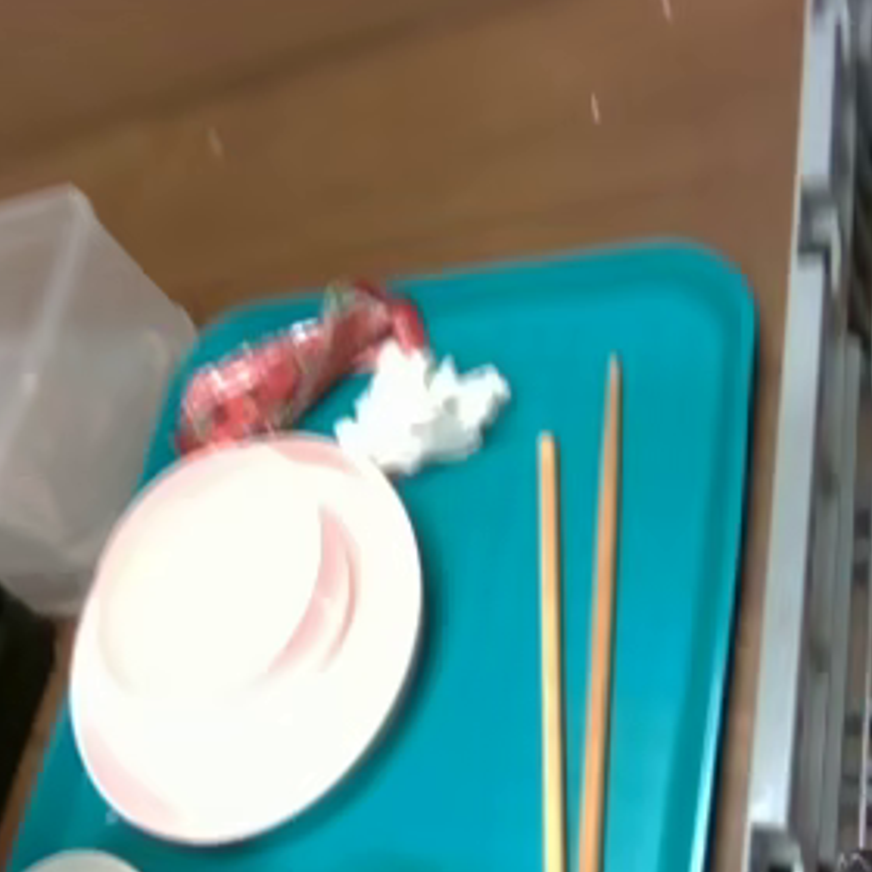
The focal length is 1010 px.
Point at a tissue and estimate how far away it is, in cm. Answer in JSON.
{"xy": [428, 406], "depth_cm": 43.2}
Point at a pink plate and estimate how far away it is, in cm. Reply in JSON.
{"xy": [207, 767], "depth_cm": 43.0}
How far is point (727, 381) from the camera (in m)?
0.39
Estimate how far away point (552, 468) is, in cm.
41.3
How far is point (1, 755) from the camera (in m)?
0.50
